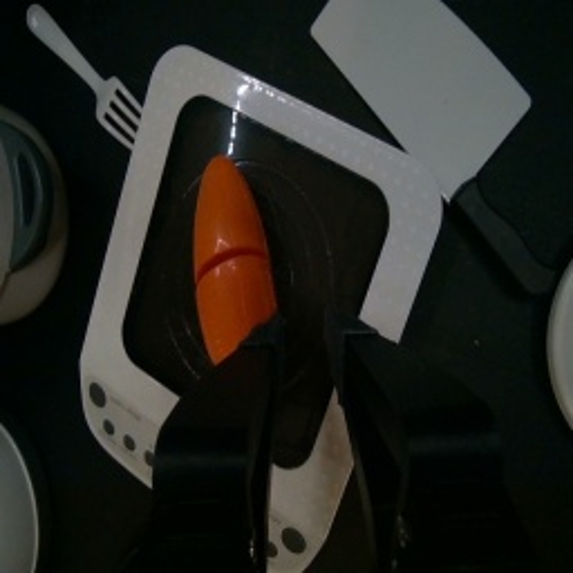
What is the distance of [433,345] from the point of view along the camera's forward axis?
182 millimetres

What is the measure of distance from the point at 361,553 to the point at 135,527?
135 mm

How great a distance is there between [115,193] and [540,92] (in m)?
0.228

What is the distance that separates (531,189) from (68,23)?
0.267 metres

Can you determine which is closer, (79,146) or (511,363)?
(511,363)

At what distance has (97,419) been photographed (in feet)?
0.632

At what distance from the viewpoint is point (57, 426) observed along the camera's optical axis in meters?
0.220

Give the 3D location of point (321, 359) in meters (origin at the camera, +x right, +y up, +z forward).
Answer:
(0.016, -0.027, 0.169)

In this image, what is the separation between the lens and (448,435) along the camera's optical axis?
71 mm

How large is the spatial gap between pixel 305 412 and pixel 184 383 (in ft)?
0.213

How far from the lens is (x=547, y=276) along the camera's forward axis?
16.7 cm

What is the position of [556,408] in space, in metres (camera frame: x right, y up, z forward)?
(0.133, -0.046, 0.173)

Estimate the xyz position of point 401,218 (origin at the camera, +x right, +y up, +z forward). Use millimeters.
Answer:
(51, 22, 157)

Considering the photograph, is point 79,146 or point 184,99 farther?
point 79,146

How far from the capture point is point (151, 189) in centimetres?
17.9

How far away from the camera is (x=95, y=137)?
20.8 centimetres

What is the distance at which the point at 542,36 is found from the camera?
16.6cm

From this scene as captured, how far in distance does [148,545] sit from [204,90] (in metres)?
0.154

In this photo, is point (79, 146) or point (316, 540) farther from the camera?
point (79, 146)

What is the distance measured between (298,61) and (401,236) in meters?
0.089

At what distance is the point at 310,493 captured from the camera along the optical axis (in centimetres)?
17.2
